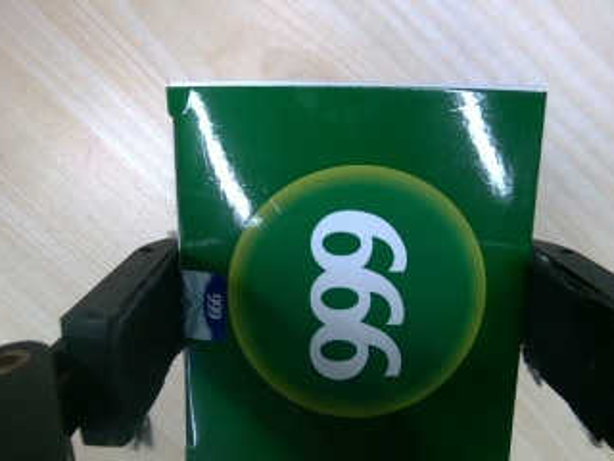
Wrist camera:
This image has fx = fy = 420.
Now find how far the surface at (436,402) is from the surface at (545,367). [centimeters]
Looks like 2.2 cm.
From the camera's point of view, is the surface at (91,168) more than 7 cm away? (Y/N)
Y
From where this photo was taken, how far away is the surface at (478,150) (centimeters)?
The depth is 7.5 cm.
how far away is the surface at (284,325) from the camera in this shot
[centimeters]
That's 8.2 cm.
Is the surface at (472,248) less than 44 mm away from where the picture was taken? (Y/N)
N
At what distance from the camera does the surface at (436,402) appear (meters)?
0.084 m, roughly.
